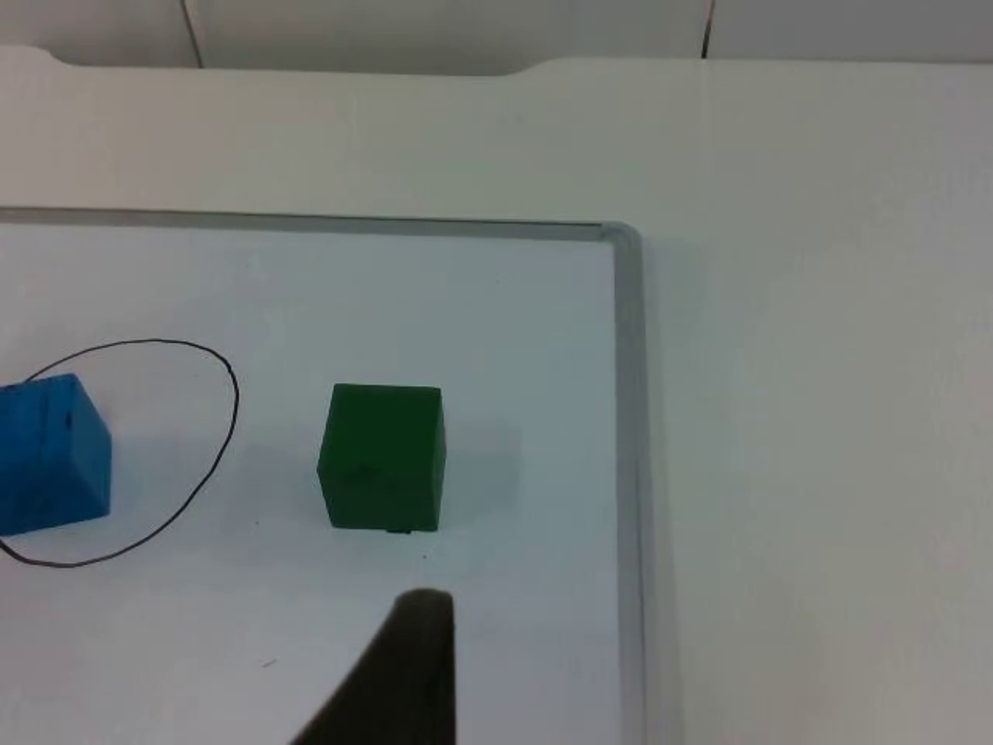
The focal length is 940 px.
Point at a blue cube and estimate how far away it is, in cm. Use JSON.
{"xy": [47, 450], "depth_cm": 41.1}
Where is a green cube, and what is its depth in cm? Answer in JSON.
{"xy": [384, 453], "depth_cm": 40.5}
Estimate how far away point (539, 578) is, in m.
0.421
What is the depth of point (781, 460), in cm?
46.2
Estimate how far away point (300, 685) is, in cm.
39.2
